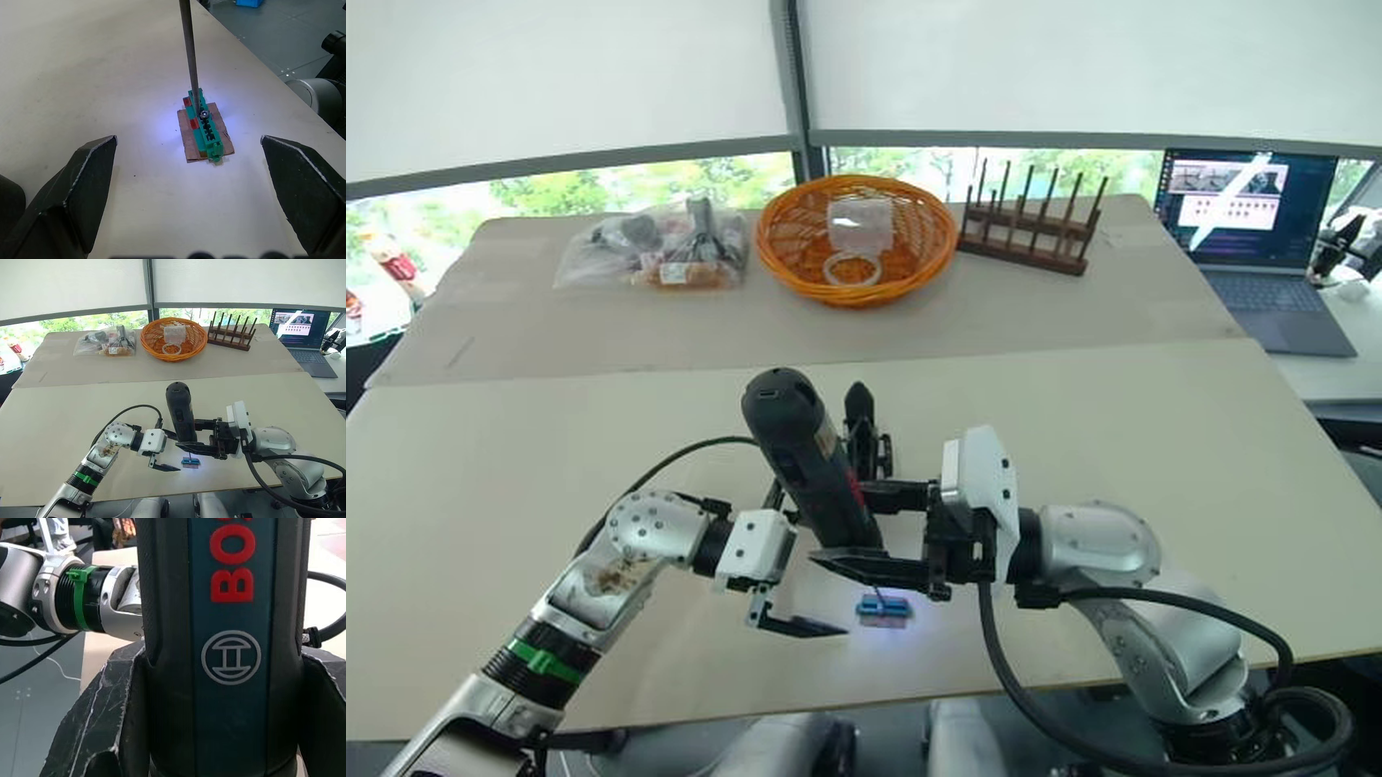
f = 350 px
How far away does pixel (x=184, y=710) sit from the point where this was shot?
(1) 5.2 cm (2) 7.3 cm
2
Report the depth value at pixel (x=99, y=692).
(1) 6.7 cm (2) 3.2 cm (3) 30.3 cm (4) 14.2 cm
1
Estimate the real-world distance between pixel (x=206, y=670) and pixel (x=134, y=766).
2.2 cm
Guess how far pixel (x=219, y=730) is from the lens.
(1) 7.3 cm (2) 10.7 cm
1
For the log: distance between pixel (x=184, y=710) and pixel (x=228, y=631)?
2.0 cm
